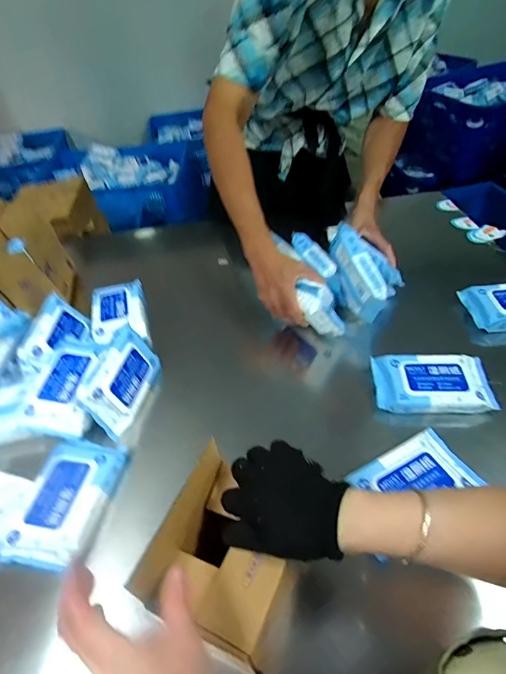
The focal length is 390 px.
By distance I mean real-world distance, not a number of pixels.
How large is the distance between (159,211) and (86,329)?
4.072ft

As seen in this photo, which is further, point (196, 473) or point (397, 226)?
point (397, 226)

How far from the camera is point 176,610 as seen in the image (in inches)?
11.28

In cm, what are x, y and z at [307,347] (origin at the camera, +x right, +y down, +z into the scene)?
(11.4, 2.3, 80.3)

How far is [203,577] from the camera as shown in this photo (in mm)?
367

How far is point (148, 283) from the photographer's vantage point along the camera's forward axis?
1487 millimetres

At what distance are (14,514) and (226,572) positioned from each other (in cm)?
35.9

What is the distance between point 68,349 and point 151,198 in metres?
1.368

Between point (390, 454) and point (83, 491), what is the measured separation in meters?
0.440

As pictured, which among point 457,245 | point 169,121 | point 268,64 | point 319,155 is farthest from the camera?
point 169,121

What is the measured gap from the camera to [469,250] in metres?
1.029

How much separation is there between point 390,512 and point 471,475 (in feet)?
0.861

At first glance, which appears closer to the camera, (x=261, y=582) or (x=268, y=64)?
(x=261, y=582)

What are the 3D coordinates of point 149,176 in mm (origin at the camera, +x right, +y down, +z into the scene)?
(-501, -781, 1879)

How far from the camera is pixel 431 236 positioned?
1.151 meters

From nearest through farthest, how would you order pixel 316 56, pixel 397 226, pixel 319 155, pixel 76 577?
pixel 76 577 < pixel 316 56 < pixel 319 155 < pixel 397 226

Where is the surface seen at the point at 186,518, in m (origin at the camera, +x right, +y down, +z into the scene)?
(-0.068, 0.187, 0.400)

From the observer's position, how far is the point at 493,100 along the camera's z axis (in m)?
1.405

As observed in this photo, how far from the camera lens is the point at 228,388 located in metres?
1.496

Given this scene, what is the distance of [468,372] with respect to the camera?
0.643 meters

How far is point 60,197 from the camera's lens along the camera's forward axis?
3.667 feet

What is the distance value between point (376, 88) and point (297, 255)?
368mm

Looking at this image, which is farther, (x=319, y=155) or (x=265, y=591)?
(x=319, y=155)
